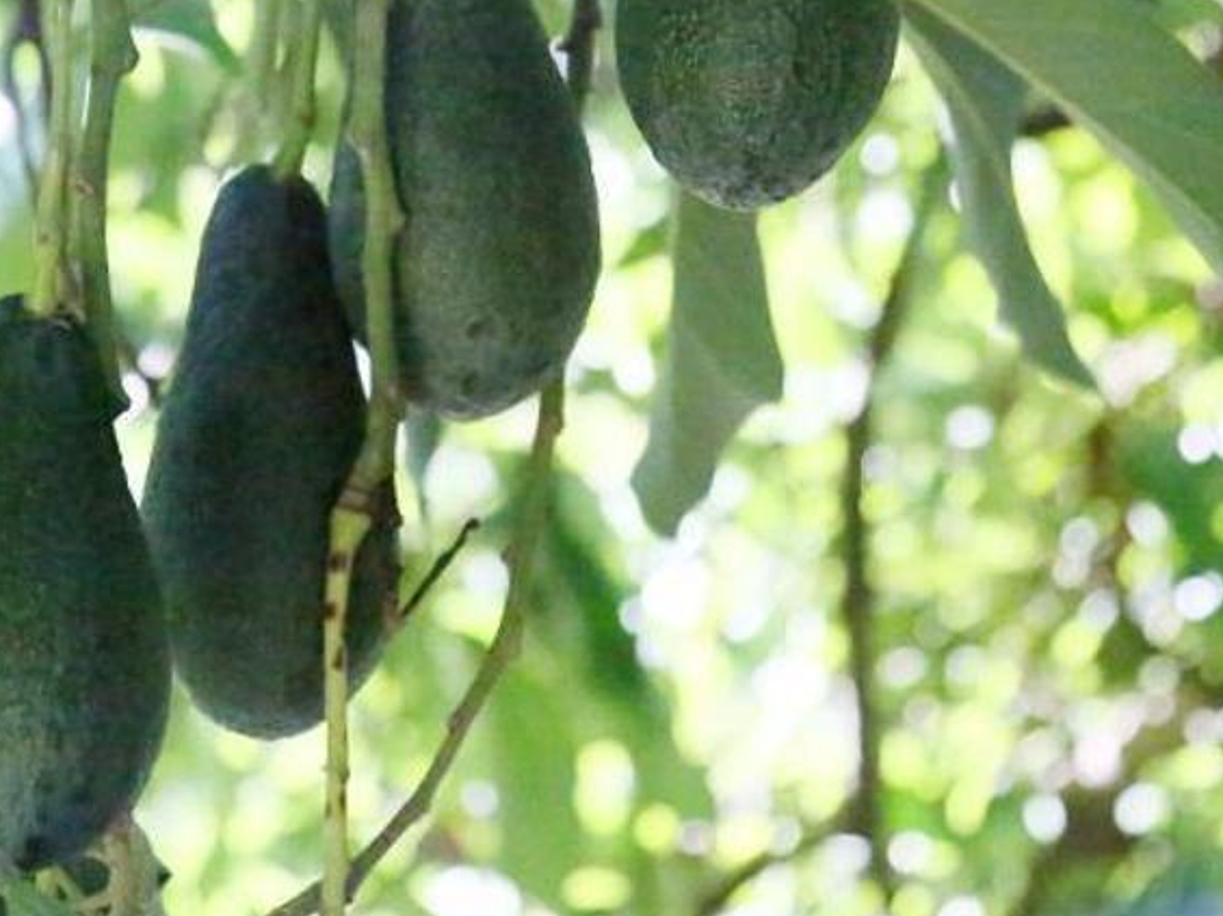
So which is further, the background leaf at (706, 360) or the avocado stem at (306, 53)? background leaf
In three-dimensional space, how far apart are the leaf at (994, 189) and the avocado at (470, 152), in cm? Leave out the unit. 26.6
